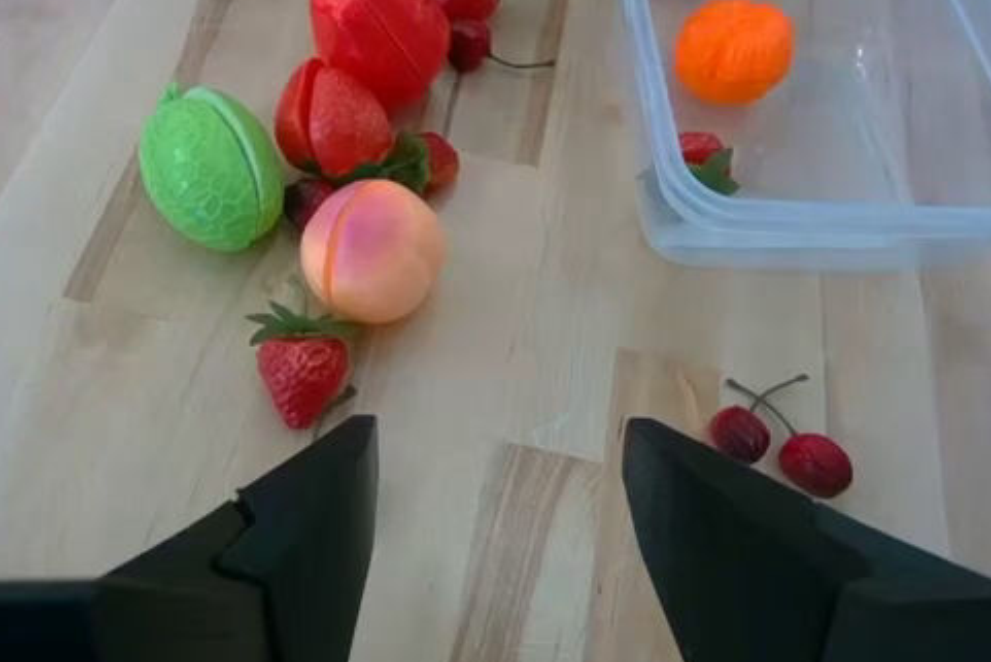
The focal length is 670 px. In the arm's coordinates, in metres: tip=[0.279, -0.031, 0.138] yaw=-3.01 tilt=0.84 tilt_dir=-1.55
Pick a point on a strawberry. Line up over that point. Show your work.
Strawberry: at (301, 345)
Spot straight below the gripper: (428, 570)
Error right in the picture ≈ -0.047 m
Error up in the picture ≈ 0.071 m
Picture right, in the arm's axes = (cos(yaw), sin(yaw)) = (cos(-3.01), sin(-3.01)) = (-0.991, -0.131)
Picture up, in the arm's axes = (-sin(yaw), cos(yaw)) = (0.131, -0.991)
Move = error right * picture right + error up * picture up = -0.047 * (-0.991, -0.131) + 0.071 * (0.131, -0.991) = (0.056, -0.064) m
New position = tip + move = (0.279, -0.031) + (0.056, -0.064) = (0.335, -0.095) m
Distance to move = sqrt(0.056^2 + (-0.064)^2) = 0.085 m
Lined up to begin with (within 0.02 m)? 0.085 >= 0.02, so no
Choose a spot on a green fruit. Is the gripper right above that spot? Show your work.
Green fruit: at (211, 166)
Spot straight below the gripper: (428, 570)
Error right in the picture ≈ -0.084 m
Error up in the picture ≈ 0.133 m
Picture right, in the arm's axes = (cos(yaw), sin(yaw)) = (cos(-3.01), sin(-3.01)) = (-0.991, -0.131)
Picture up, in the arm's axes = (-sin(yaw), cos(yaw)) = (0.131, -0.991)
Move = error right * picture right + error up * picture up = -0.084 * (-0.991, -0.131) + 0.133 * (0.131, -0.991) = (0.101, -0.121) m
New position = tip + move = (0.279, -0.031) + (0.101, -0.121) = (0.380, -0.152) m
Distance to move = sqrt(0.101^2 + (-0.121)^2) = 0.158 m
Lined up (within 0.02 m)? 0.158 >= 0.02, so no
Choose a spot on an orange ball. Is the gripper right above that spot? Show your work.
Orange ball: at (736, 36)
Spot straight below the gripper: (428, 570)
Error right in the picture ≈ 0.131 m
Error up in the picture ≈ 0.217 m
Picture right, in the arm's axes = (cos(yaw), sin(yaw)) = (cos(-3.01), sin(-3.01)) = (-0.991, -0.131)
Picture up, in the arm's axes = (-sin(yaw), cos(yaw)) = (0.131, -0.991)
Move = error right * picture right + error up * picture up = 0.131 * (-0.991, -0.131) + 0.217 * (0.131, -0.991) = (-0.101, -0.232) m
New position = tip + move = (0.279, -0.031) + (-0.101, -0.232) = (0.178, -0.263) m
Distance to move = sqrt((-0.101)^2 + (-0.232)^2) = 0.253 m
Lined up (within 0.02 m)? 0.253 >= 0.02, so no
